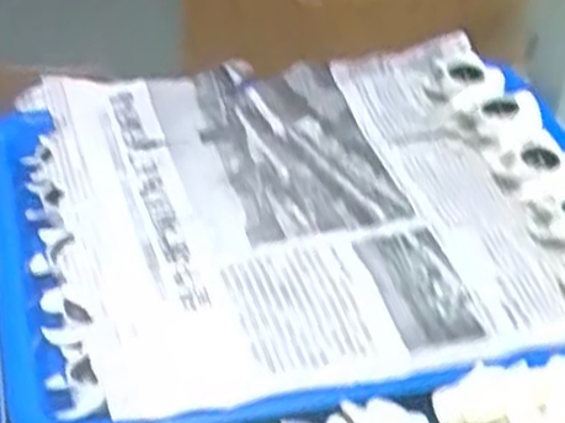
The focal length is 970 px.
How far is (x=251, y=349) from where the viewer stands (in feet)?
1.474

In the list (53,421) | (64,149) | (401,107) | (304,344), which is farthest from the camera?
(401,107)

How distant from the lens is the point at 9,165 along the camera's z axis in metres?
0.564

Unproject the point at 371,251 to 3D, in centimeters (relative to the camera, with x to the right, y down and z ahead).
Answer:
(4.5, 2.1, 50.5)

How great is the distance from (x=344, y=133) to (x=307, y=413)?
8.20 inches

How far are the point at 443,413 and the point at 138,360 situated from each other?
14.0 centimetres

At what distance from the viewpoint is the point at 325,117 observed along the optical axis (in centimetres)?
58.7

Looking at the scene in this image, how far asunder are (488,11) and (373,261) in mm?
1271

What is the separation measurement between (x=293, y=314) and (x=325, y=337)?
0.020 meters

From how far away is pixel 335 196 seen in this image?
1.755ft

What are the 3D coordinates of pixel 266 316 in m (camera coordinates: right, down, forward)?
(-0.008, 0.051, 0.465)

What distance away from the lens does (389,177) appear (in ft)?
1.820

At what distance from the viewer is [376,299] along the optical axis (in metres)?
0.476

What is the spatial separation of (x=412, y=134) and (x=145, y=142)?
159 mm

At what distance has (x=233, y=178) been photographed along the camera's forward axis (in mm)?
538

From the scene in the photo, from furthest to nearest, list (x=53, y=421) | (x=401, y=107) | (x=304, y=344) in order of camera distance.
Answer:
(x=401, y=107), (x=304, y=344), (x=53, y=421)

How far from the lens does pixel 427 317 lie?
47.5 cm

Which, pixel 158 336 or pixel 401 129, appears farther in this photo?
pixel 401 129

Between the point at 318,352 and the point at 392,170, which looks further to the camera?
the point at 392,170

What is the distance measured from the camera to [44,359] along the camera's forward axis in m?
0.457

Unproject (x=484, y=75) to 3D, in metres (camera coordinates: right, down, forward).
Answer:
(0.124, -0.084, 0.626)

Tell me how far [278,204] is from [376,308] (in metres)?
0.088

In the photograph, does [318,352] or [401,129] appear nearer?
[318,352]
